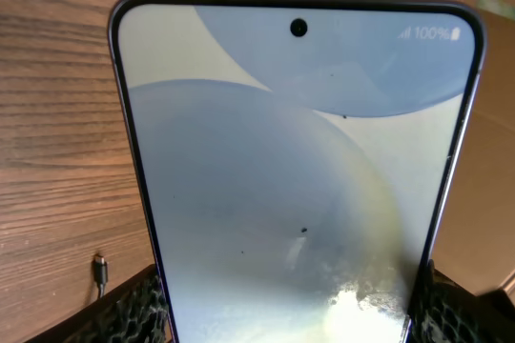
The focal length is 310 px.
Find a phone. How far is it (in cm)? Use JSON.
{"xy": [297, 181], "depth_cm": 7.5}
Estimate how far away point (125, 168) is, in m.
0.239
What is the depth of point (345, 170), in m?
0.073
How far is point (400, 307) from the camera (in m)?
0.090
